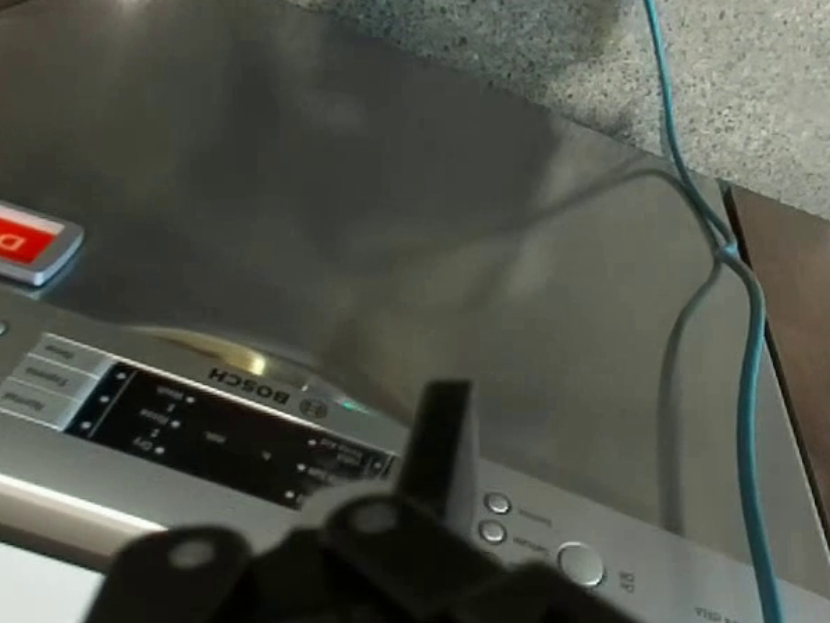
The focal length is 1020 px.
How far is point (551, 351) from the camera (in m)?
0.61
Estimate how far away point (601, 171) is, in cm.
95.5
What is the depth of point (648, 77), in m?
1.08
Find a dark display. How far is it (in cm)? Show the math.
Pixel: (173, 424)
Opposite edges: (90, 396), (339, 479)
Apparent size = sqrt((339 - 90)**2 + (479 - 396)**2) = 262 px
Physical size ~ 10.2 cm
Depth = focal length * physical size / apparent size = 1020 * 10.2 / 262 = 39.7 cm
